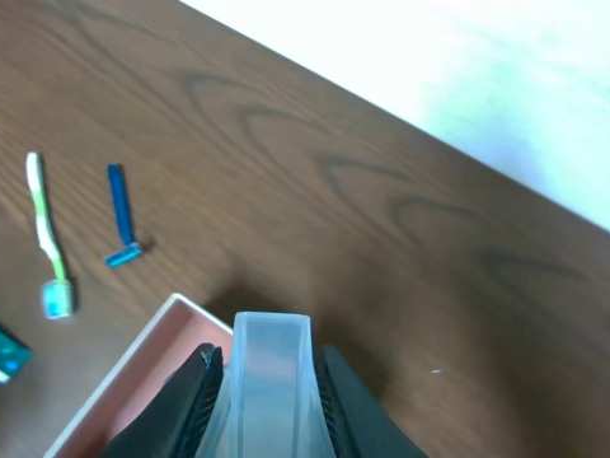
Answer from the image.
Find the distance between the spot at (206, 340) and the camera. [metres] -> 0.384
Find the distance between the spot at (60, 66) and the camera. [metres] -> 0.478
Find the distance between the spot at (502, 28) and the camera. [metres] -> 0.341
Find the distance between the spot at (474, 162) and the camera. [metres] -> 0.487
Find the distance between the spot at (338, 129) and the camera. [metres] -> 0.486
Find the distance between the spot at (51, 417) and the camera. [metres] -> 0.345
